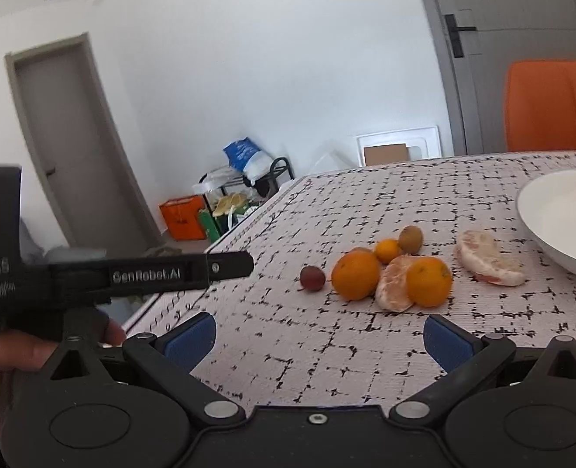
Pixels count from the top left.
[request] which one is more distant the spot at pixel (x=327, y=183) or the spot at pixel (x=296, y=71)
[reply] The spot at pixel (x=296, y=71), it's more distant.
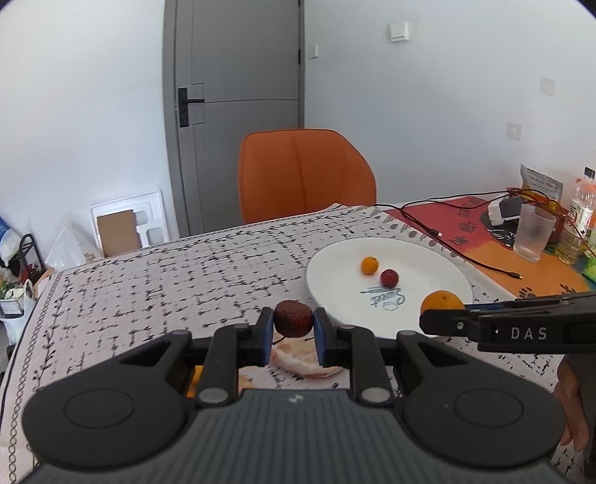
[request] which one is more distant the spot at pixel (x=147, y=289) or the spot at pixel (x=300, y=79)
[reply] The spot at pixel (x=300, y=79), it's more distant.
